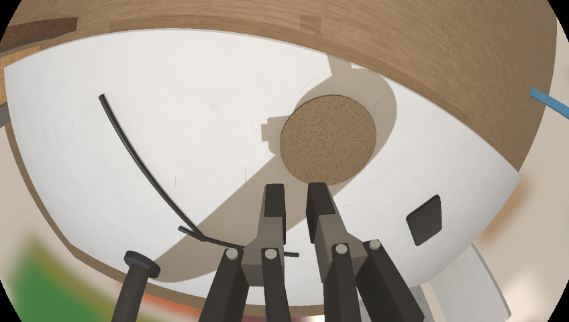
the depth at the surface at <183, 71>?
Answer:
13.4 cm
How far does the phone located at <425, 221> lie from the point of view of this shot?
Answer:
25.8 cm
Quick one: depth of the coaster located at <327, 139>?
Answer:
17.3 cm
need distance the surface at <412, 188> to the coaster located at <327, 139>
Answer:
15.8 cm
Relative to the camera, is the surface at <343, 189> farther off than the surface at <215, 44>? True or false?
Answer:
True
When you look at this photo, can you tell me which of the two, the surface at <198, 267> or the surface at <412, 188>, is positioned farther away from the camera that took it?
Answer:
The surface at <198, 267>
